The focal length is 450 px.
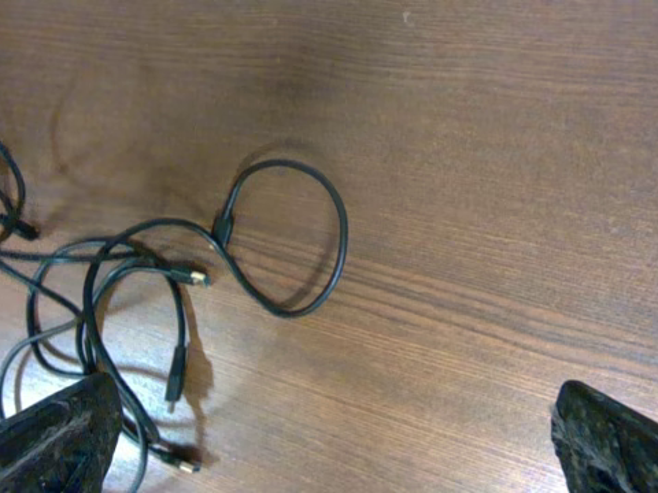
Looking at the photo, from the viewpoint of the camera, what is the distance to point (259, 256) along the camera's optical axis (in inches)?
14.15

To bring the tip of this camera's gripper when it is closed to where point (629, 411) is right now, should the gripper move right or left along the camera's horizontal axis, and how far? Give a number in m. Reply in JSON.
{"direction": "right", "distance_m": 0.050}

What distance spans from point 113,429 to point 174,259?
1.006 ft

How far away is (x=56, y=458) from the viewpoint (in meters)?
0.075

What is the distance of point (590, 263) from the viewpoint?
0.928ft

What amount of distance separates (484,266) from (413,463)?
0.146 m

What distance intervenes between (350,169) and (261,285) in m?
0.116

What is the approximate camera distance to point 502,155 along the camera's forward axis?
0.306m

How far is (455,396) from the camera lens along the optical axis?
0.303 m

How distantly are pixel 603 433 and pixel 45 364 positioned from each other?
1.536 feet

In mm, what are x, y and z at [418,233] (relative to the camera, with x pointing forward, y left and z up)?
(320, -65, 9)

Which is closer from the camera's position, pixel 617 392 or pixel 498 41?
pixel 617 392

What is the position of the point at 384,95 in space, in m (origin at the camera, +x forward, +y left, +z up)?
(0.338, -0.043, 0.116)

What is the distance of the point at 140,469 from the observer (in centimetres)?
36.7

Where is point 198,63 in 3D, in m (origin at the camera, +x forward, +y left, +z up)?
(0.396, 0.116, 0.162)

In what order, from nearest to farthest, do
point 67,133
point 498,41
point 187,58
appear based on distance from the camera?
point 498,41, point 187,58, point 67,133

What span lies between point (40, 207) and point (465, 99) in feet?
1.331

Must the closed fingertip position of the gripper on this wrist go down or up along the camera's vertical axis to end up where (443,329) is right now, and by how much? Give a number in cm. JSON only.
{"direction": "down", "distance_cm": 2.4}

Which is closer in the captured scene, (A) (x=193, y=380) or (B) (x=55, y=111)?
(A) (x=193, y=380)

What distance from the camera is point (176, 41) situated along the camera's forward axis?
406mm

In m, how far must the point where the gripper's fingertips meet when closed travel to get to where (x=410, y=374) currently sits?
0.232

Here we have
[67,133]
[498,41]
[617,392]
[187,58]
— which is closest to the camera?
[617,392]

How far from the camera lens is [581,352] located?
11.02 inches

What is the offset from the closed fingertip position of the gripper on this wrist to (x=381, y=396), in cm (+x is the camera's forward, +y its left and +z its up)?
(22.4, -3.6, -7.3)

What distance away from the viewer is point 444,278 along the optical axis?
312 millimetres

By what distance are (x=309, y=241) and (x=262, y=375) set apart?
0.365 feet
